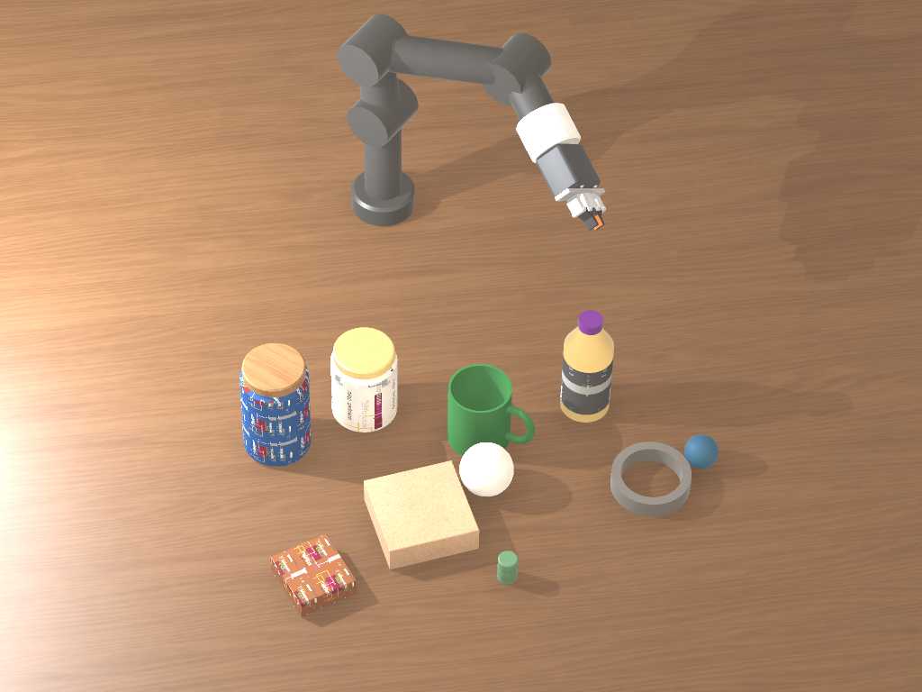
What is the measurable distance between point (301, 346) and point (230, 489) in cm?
24.7

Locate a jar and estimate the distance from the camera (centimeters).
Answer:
(364, 379), 359.0 centimeters

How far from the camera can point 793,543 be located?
3563mm

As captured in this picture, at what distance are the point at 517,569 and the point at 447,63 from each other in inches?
26.14

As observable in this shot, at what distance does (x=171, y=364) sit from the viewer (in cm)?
373.5

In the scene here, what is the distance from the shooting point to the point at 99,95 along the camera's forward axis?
4.055m

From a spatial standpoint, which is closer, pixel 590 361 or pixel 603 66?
pixel 590 361

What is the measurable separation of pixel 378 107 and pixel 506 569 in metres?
0.649

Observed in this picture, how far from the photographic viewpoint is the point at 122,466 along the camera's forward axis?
3.625 m

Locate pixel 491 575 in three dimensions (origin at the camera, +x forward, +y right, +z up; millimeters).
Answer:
(3524, 36, -276)

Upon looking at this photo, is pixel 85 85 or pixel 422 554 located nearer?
pixel 422 554

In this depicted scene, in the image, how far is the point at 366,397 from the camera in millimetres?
3609

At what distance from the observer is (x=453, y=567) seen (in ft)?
11.585

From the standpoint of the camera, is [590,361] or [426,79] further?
[426,79]

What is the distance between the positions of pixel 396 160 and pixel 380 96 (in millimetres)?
123

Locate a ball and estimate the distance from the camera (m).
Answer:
(701, 451), 3.606 m

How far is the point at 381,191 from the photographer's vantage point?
12.698ft

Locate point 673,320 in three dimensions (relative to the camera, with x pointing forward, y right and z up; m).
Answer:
(3.799, 0.275, 0.033)

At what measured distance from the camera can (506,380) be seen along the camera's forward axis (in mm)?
3612
